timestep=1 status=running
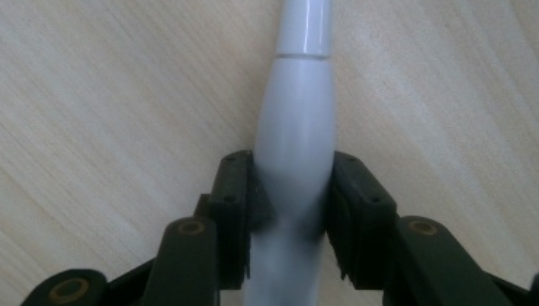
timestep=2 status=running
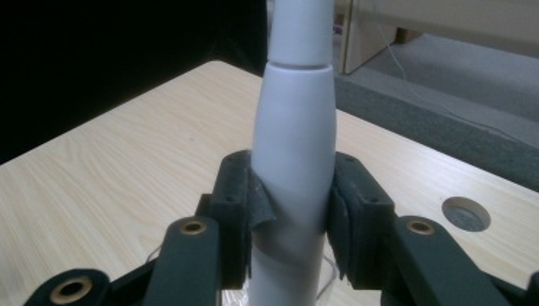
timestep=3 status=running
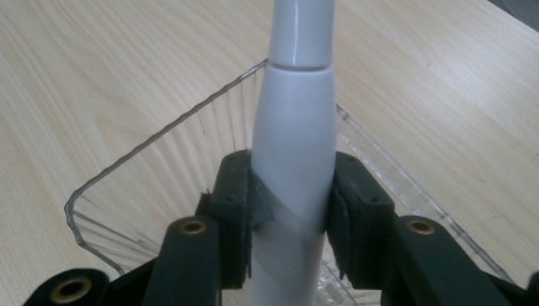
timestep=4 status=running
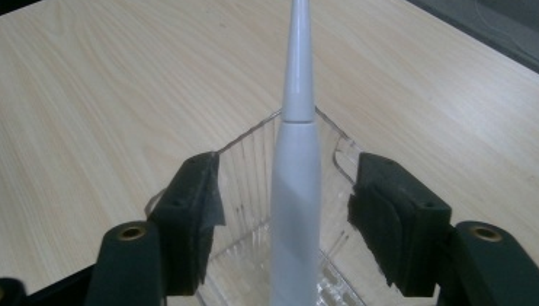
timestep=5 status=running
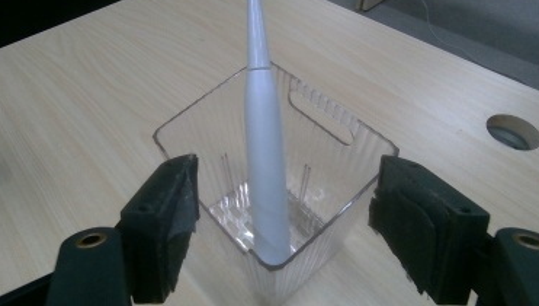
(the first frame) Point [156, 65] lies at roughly 0.102 m from the camera.
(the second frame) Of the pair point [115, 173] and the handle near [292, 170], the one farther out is point [115, 173].
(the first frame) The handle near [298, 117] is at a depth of 0.082 m.
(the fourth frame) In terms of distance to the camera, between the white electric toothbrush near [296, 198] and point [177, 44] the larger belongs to point [177, 44].
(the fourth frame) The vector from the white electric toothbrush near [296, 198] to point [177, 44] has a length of 0.276 m.
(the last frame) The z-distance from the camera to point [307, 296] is 0.227 m.
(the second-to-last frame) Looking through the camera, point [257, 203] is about 0.204 m away.
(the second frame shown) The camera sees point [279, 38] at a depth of 0.080 m.
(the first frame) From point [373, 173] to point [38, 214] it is 0.125 m.
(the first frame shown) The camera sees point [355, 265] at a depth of 0.077 m.
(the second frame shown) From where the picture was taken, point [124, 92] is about 0.722 m away.
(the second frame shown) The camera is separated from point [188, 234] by 0.066 m.
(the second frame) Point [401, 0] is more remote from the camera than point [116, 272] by 1.181 m.
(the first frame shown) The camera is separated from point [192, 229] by 0.069 m.
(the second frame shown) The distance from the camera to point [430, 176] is 0.410 m.
